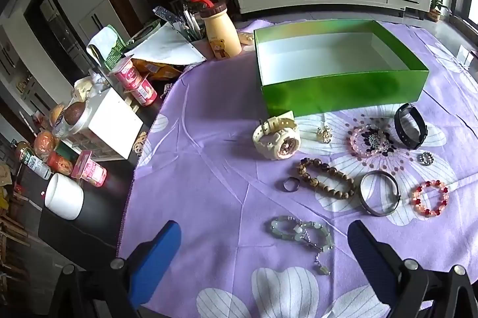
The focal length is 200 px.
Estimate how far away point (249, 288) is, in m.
0.198
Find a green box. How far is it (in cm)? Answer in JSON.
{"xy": [324, 66], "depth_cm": 35.4}
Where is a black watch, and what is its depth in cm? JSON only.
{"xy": [407, 109], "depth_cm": 24.7}
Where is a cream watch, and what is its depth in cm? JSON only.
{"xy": [280, 146], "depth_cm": 24.8}
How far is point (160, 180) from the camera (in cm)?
29.6
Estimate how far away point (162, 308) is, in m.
0.195
